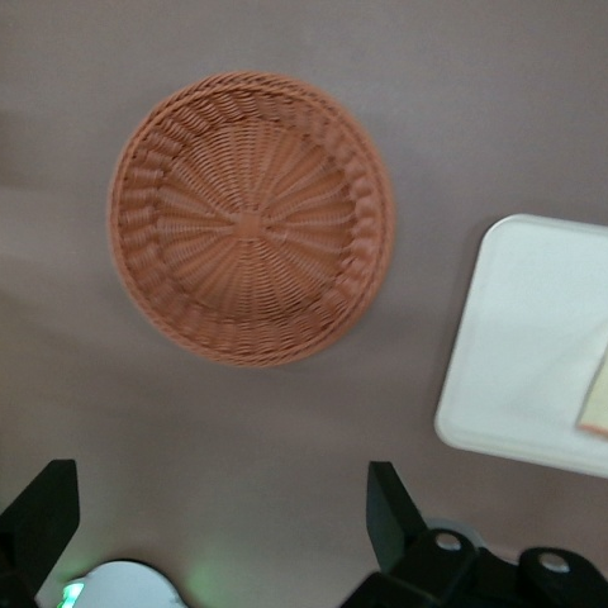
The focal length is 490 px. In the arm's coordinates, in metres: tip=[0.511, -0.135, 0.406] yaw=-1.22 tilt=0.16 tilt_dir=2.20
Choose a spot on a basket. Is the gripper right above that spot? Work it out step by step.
Basket: at (251, 218)
Where the gripper would land: (306, 284)
Offset right in the image ≈ -0.060 m
Offset up in the image ≈ 0.072 m
Image right, in the arm's axes = (cos(yaw), sin(yaw)) = (cos(-1.22), sin(-1.22)) = (0.344, -0.939)
Image up, in the arm's axes = (-sin(yaw), cos(yaw)) = (0.939, 0.344)
Move = offset right × image right + offset up × image up = -0.060 × (0.344, -0.939) + 0.072 × (0.939, 0.344) = (0.047, 0.081) m
Target = tip + move = (0.511, -0.135) + (0.047, 0.081) = (0.558, -0.054) m
Length of the move = √(0.047² + 0.081²) = 0.094 m
Lined up (within 0.02 m)? 0.094 ≥ 0.02, so no
